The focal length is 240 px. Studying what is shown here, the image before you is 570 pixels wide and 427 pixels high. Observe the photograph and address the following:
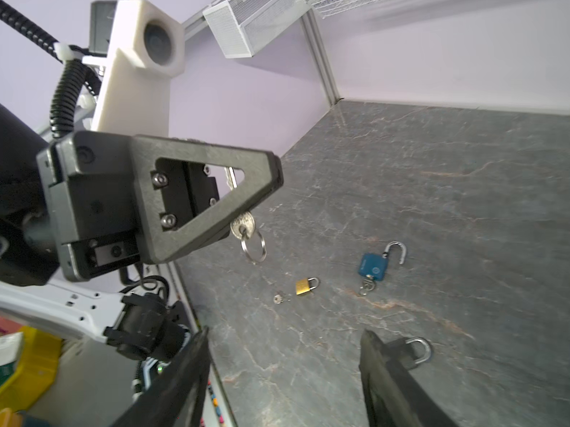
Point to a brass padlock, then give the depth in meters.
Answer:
[304,285], 0.435 meters

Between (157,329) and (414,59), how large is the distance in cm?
76.0

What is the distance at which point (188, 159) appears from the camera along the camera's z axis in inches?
4.87

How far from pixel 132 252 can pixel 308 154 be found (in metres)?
0.61

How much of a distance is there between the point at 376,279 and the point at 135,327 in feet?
1.27

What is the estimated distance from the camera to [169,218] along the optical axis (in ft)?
0.43

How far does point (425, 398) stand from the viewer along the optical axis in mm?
63

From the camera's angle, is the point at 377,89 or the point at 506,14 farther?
the point at 377,89

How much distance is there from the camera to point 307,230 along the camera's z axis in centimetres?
52.5

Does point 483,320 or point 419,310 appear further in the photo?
point 419,310

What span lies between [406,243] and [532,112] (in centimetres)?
33.8

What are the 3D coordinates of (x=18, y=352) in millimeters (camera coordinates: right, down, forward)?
(-611, 297, 561)

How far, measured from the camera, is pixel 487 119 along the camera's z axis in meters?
0.48

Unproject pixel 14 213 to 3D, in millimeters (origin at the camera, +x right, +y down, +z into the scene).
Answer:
(-176, 0, 157)

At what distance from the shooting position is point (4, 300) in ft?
1.08

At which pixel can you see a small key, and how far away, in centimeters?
[278, 298], 45.5 centimeters

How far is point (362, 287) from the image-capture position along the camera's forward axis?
0.40 m

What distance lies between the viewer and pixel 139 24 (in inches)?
5.04

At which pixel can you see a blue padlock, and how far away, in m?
[374, 266], 0.393 m

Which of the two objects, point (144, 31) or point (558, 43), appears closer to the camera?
point (144, 31)
